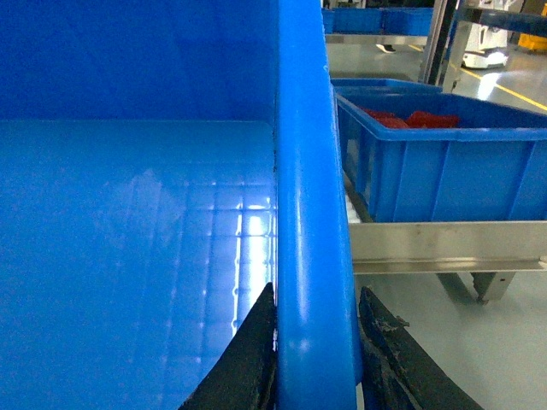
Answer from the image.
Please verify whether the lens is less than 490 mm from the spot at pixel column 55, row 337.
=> yes
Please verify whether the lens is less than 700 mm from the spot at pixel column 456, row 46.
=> no
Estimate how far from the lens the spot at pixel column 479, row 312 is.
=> The spot at pixel column 479, row 312 is at a depth of 908 mm.
